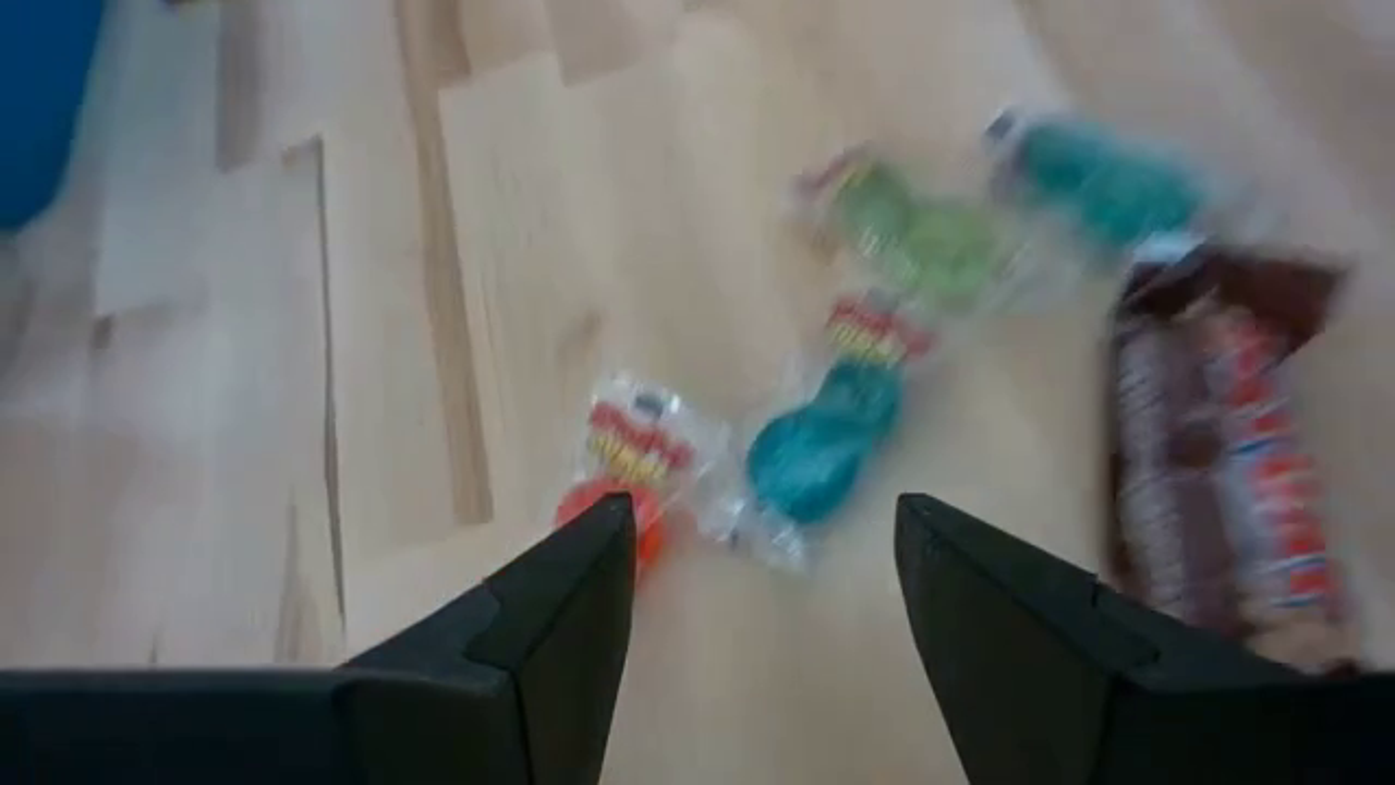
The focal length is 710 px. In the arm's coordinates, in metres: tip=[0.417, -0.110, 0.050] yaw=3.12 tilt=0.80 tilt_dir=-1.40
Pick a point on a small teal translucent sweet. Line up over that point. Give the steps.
Small teal translucent sweet: at (807, 456)
Spot straight below the gripper: (798, 585)
Offset right in the picture: about 0.004 m
Offset up in the picture: about 0.026 m
Picture right, in the arm's axes = (cos(yaw), sin(yaw)) = (cos(3.12), sin(3.12)) = (-1.000, 0.022)
Picture up, in the arm's axes = (-sin(yaw), cos(yaw)) = (-0.022, -1.000)
Move = offset right * picture right + offset up * picture up = 0.004 * (-1.000, 0.022) + 0.026 * (-0.022, -1.000) = (-0.005, -0.026) m
Target = tip + move = (0.417, -0.110) + (-0.005, -0.026) = (0.412, -0.136) m
Distance to move = sqrt((-0.005)^2 + (-0.026)^2) = 0.026 m
Already lined up (within 0.02 m)? 0.026 >= 0.02, so no
